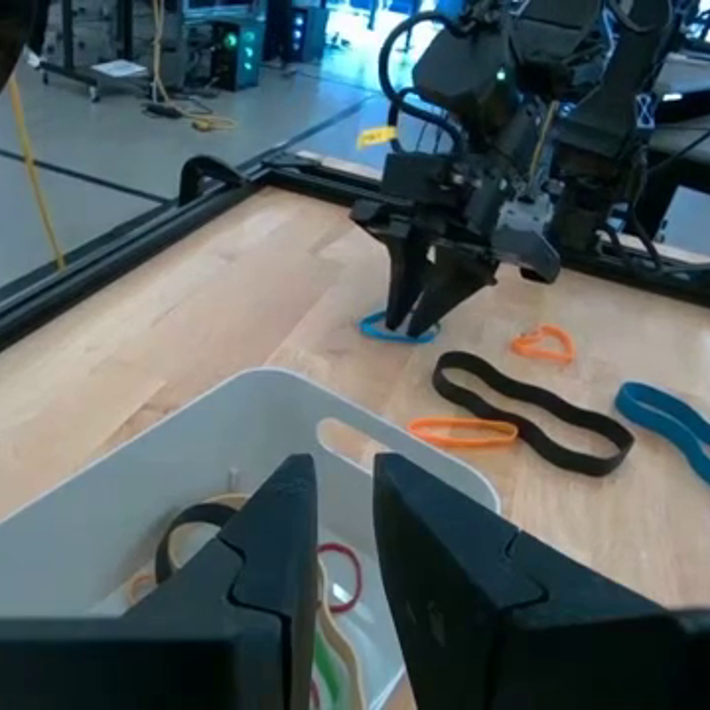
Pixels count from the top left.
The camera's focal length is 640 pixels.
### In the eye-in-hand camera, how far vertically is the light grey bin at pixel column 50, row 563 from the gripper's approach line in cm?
Around 10.5 centimetres down, I think.

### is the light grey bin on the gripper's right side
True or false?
False.

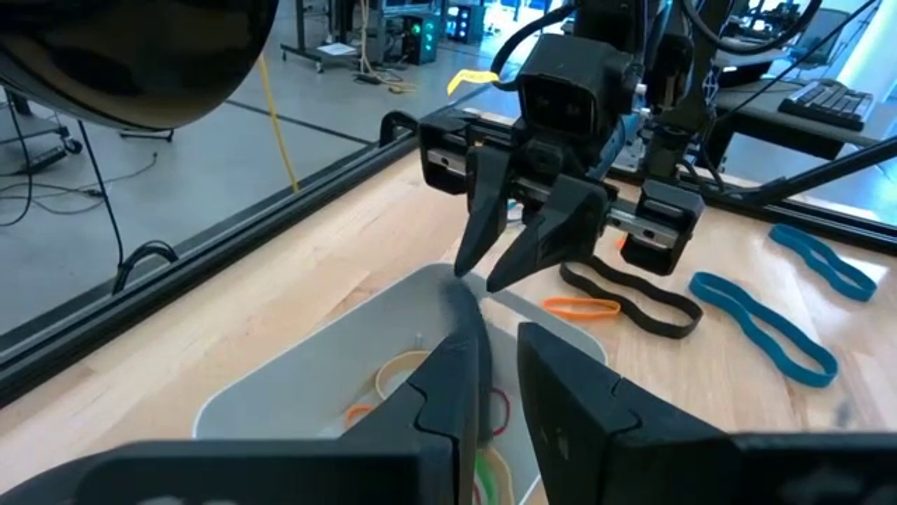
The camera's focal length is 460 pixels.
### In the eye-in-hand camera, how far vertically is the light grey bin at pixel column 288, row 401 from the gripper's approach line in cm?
Around 10.6 centimetres down, I think.

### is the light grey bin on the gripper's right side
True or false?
False.

